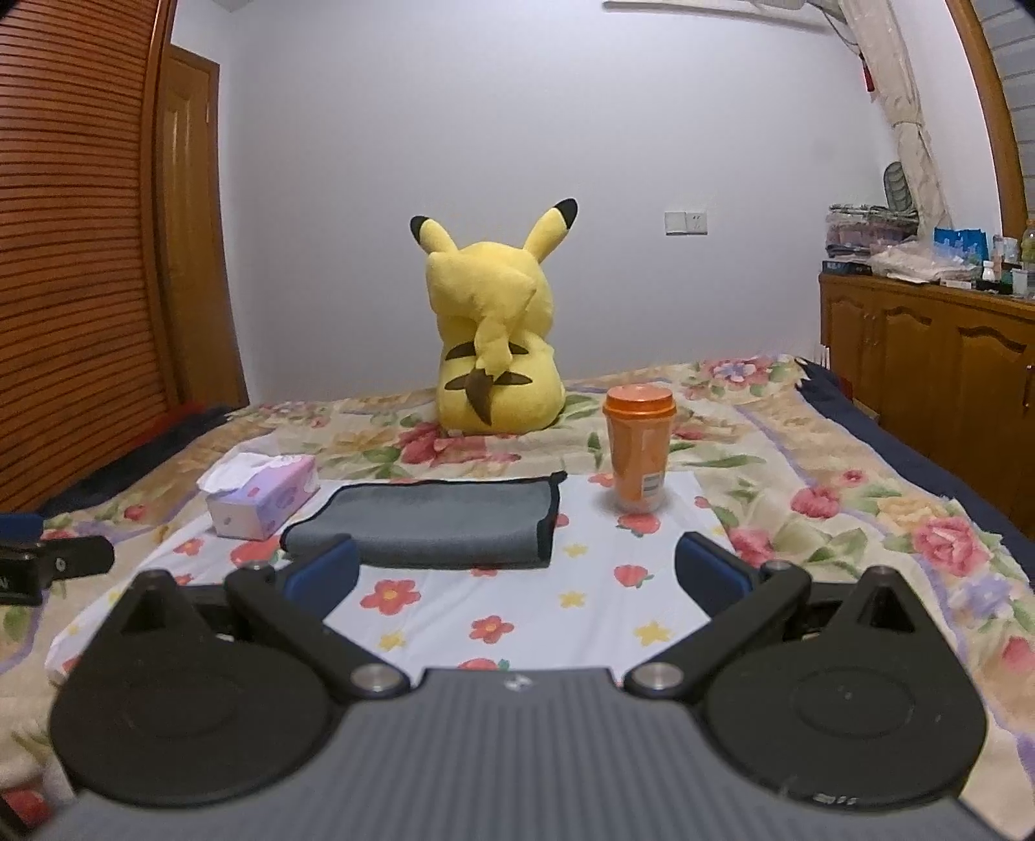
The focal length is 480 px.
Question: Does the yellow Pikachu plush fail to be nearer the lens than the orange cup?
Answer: yes

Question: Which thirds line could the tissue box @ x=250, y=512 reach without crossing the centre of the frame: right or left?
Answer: left

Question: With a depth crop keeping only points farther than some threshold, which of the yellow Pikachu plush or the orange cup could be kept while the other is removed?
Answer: the yellow Pikachu plush

